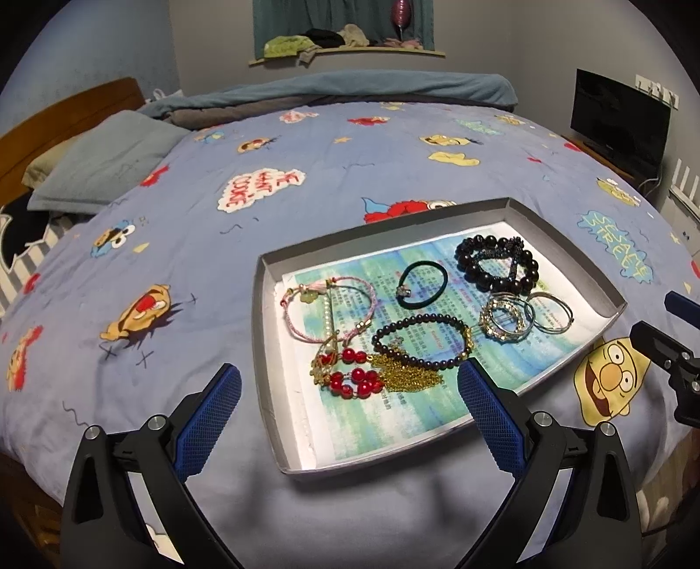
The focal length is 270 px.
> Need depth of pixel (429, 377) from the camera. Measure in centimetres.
17.2
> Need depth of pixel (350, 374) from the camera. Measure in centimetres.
18.0
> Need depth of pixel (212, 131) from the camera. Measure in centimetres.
80.2
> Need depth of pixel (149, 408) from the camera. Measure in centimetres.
16.3
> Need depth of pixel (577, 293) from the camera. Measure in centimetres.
20.1
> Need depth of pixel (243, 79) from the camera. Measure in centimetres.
161.1
